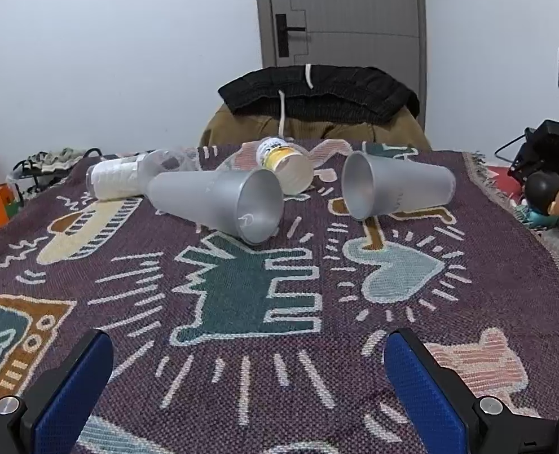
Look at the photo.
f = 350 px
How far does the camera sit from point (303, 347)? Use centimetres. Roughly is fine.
27cm
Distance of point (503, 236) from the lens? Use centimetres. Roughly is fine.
39cm
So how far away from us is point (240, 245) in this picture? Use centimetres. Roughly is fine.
40cm
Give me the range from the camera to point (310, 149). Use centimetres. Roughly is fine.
63cm
